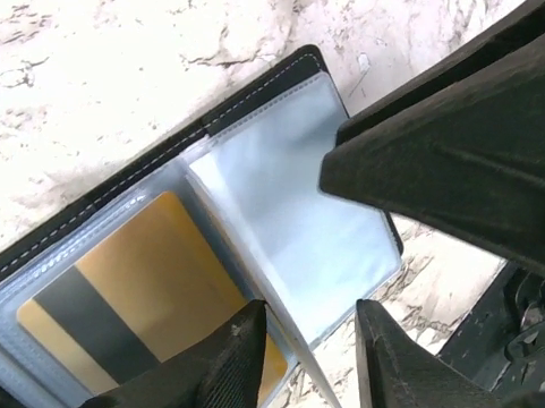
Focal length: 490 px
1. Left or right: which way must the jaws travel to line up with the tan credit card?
left
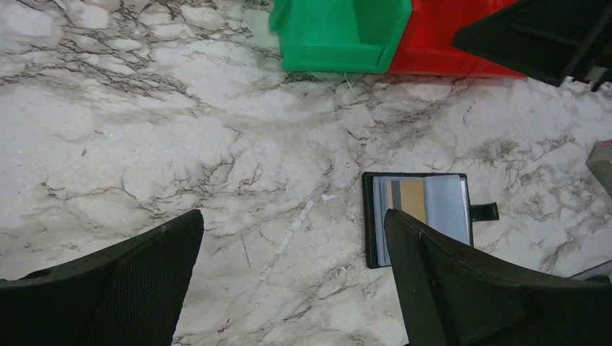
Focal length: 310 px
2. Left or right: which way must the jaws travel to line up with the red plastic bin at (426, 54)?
right
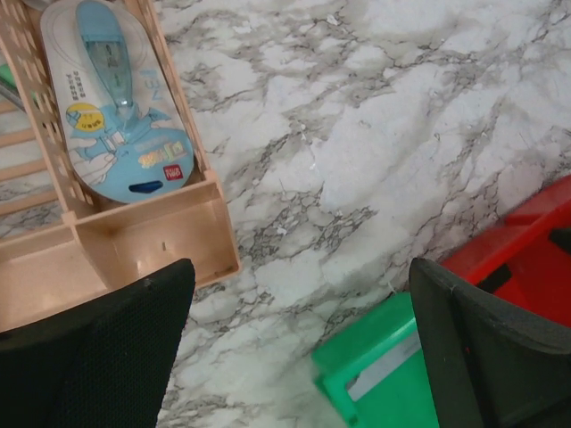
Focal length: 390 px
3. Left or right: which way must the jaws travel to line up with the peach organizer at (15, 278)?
left
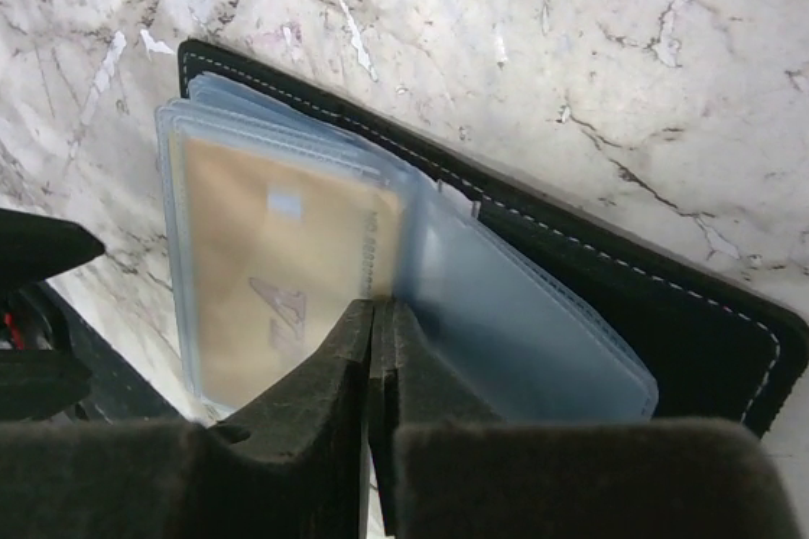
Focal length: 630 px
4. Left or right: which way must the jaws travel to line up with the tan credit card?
left
